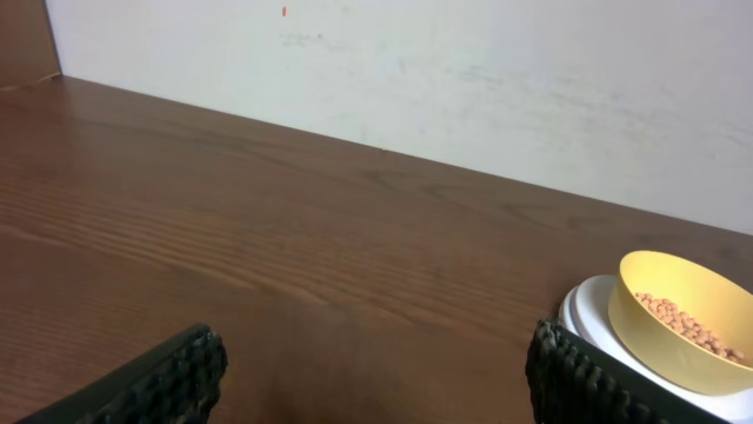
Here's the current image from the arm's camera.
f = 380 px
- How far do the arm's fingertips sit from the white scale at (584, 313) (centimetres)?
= 29.0
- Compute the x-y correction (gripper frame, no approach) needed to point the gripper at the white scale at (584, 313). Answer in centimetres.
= 17.3 right; 14.6 down
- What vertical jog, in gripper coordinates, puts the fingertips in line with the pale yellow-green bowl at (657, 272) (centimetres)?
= 12.5 down
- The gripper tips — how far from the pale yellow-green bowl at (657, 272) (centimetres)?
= 34.8
